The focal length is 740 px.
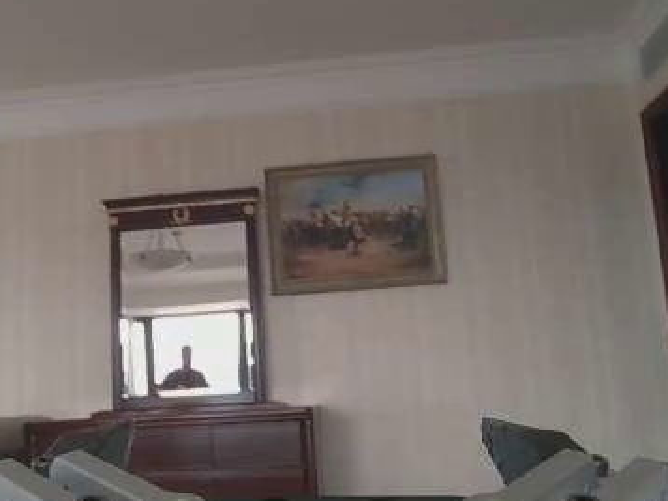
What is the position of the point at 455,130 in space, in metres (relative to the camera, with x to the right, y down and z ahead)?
(0.564, -0.564, 3.530)

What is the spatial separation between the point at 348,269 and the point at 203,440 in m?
1.047

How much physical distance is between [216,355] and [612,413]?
1751mm

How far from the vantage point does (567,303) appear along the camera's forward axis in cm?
335.8

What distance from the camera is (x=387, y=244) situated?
3425 mm

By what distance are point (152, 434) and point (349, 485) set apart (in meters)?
0.925

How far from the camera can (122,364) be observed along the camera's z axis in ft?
10.826

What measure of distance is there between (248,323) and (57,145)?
4.350 ft

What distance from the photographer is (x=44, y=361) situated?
11.018ft

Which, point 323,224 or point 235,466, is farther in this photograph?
point 323,224

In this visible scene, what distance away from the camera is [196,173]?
11.557 ft

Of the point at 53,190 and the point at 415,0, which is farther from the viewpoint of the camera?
the point at 53,190

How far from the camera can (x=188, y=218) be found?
341.7cm

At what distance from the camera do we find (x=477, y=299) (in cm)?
337.5

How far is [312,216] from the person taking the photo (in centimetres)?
345.6

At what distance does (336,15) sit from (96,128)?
1322 millimetres

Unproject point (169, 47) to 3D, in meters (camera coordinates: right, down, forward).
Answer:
(-0.734, -0.904, 3.248)

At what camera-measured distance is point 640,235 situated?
11.172 feet

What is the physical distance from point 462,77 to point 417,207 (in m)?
0.670

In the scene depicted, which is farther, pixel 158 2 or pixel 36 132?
pixel 36 132

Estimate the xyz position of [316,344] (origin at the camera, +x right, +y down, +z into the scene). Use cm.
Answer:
(-8.5, 43.0, 335.6)
